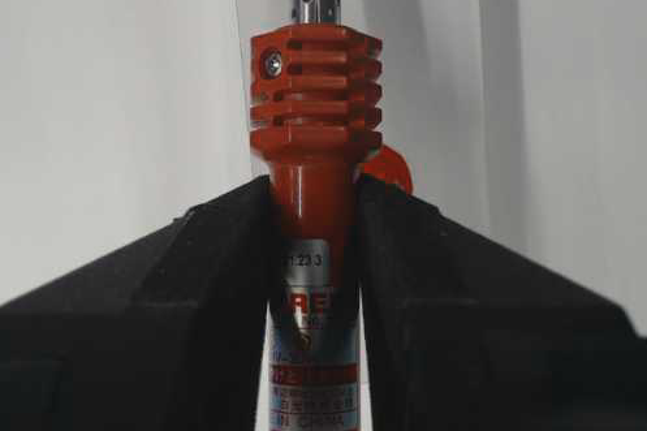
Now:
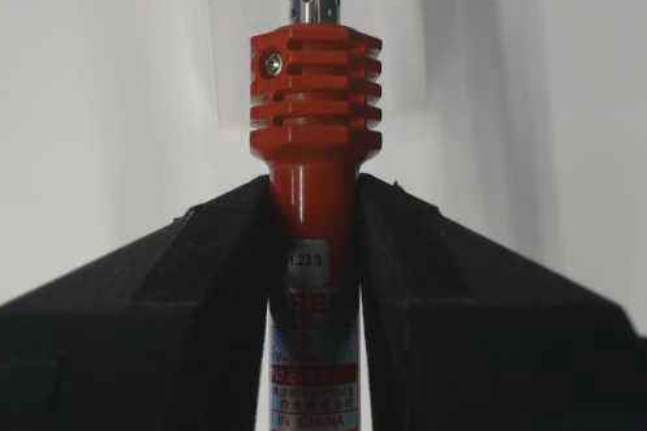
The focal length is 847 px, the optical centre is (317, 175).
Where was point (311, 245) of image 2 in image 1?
moved
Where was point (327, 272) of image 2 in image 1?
moved
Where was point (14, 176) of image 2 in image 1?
hidden
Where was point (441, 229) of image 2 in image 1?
on the gripper
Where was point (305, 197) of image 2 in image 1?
moved
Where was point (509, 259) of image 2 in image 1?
on the gripper
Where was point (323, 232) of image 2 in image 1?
moved
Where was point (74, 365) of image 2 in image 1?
on the gripper
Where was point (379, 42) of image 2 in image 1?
on the gripper
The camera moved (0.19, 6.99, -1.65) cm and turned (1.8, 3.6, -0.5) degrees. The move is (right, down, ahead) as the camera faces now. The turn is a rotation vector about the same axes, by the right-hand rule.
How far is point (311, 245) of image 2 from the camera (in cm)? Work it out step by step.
Match in image 1: it moved, so can't triangulate
Depth ~ 14.5 cm
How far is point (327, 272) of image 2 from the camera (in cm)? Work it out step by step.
Match in image 1: it moved, so can't triangulate
Depth ~ 14.5 cm
